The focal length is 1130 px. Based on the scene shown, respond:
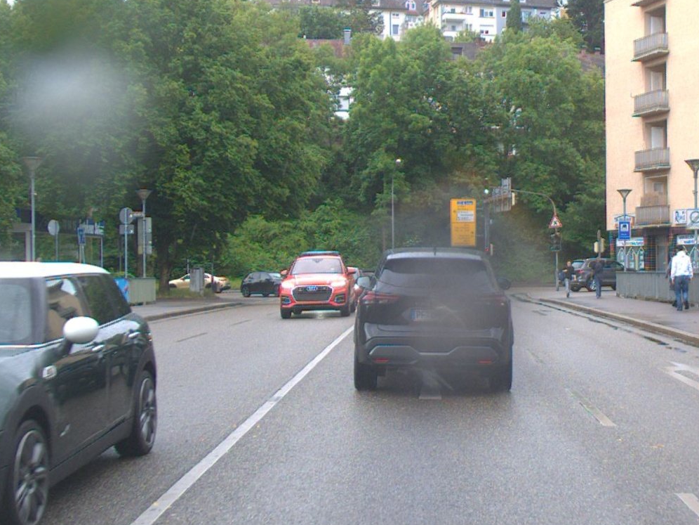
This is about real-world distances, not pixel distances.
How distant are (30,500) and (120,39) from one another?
4984 centimetres

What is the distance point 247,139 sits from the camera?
53.4 meters

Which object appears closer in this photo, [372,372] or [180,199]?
[372,372]

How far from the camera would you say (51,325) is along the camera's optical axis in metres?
8.24

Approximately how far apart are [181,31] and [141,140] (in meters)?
6.06

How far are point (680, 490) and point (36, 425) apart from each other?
398 cm

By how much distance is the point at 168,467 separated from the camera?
27.3 feet

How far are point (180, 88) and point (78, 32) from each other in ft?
19.4

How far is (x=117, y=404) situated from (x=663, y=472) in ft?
12.4

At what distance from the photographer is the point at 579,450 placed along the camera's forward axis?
28.6 ft

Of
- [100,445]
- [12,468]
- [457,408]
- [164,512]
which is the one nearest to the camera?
[12,468]

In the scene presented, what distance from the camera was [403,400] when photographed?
12.1 metres

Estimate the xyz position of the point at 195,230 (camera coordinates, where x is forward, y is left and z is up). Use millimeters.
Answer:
(58589, 7780, 1555)

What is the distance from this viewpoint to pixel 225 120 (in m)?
58.1

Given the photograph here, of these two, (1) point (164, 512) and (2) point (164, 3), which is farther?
(2) point (164, 3)

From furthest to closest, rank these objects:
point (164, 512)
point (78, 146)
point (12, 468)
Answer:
point (78, 146), point (164, 512), point (12, 468)

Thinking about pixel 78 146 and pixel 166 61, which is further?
pixel 166 61

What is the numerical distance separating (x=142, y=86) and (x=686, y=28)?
26.8 metres

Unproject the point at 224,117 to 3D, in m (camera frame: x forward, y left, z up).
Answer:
(55.02, 5.93, 6.65)

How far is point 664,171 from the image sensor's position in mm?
58104

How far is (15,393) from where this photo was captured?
642cm

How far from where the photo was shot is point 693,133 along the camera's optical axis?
5545cm

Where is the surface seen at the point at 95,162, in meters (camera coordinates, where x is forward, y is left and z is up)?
(53.30, 11.60, 4.35)
